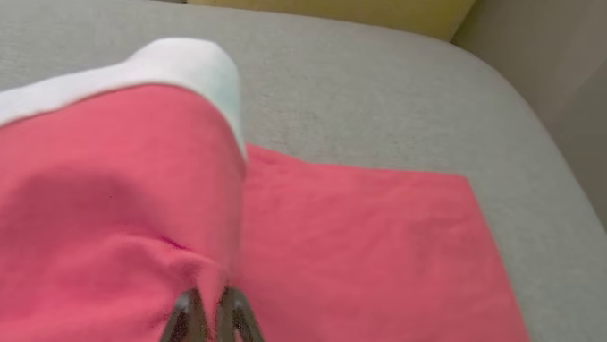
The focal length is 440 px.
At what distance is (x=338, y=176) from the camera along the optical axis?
0.282 metres

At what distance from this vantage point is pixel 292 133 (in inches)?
12.53

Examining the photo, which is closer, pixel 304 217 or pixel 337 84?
pixel 304 217

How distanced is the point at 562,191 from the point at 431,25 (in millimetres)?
266

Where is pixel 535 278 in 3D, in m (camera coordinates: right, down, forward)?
(0.137, 0.066, 0.295)

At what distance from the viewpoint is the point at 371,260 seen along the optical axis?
0.247 metres

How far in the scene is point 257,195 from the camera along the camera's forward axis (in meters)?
0.250

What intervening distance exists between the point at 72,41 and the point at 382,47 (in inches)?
10.05

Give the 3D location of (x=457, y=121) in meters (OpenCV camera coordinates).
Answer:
(0.112, -0.035, 0.372)

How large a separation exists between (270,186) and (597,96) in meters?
0.335

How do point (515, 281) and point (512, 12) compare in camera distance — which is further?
point (512, 12)

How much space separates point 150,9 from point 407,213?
26.2 centimetres

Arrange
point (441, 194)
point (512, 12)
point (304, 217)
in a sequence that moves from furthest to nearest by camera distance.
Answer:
point (512, 12)
point (441, 194)
point (304, 217)

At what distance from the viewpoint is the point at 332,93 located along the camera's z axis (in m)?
0.359

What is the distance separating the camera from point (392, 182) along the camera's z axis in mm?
293

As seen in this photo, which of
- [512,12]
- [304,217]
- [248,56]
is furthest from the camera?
[512,12]

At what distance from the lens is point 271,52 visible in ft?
1.232

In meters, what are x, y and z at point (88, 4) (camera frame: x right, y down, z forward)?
(-0.175, -0.138, 0.356)

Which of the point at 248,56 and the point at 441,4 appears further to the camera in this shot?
the point at 441,4

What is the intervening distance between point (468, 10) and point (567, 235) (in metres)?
0.313

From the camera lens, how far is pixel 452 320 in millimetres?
242

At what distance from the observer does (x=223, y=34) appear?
1.214 ft

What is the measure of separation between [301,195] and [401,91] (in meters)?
0.159
